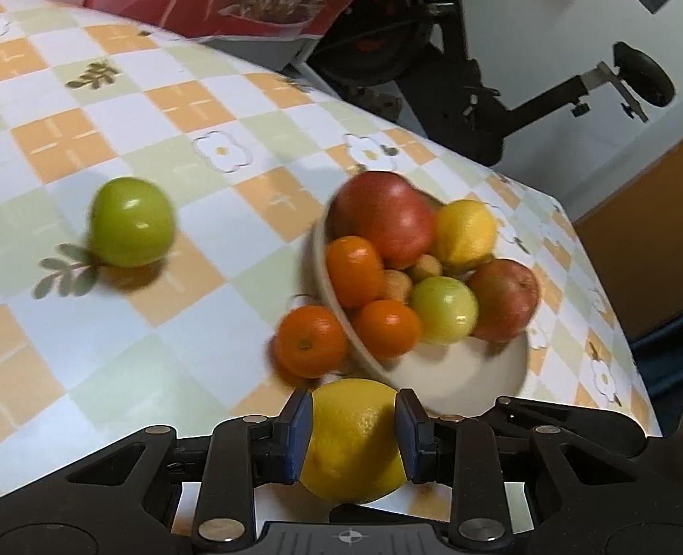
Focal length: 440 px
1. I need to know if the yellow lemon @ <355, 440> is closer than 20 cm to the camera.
Yes
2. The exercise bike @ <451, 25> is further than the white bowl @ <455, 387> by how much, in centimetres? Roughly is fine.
81
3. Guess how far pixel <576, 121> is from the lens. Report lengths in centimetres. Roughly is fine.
125
